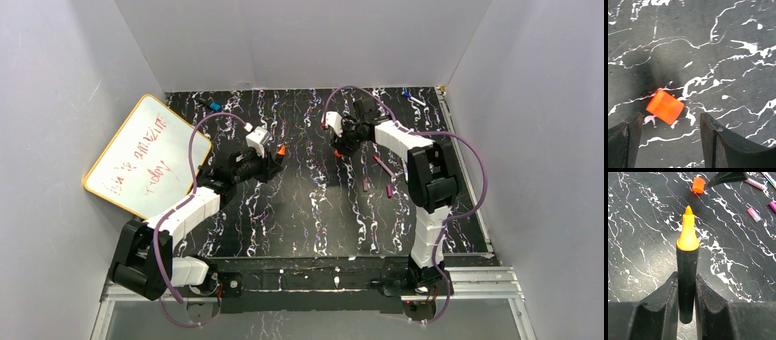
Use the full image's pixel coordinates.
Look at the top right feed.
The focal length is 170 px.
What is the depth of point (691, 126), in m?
0.201
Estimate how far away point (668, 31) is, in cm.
17.4
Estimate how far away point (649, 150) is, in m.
0.195
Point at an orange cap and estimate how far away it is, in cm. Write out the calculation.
Location: (665, 106)
Edge pixels: (652, 99), (678, 115)
Size in pixels = sqrt((678 - 652)**2 + (115 - 99)**2) = 31 px
Actual size ~ 3.2 cm
Depth = focal length * actual size / size in pixels = 170 * 3.2 / 31 = 17.5 cm
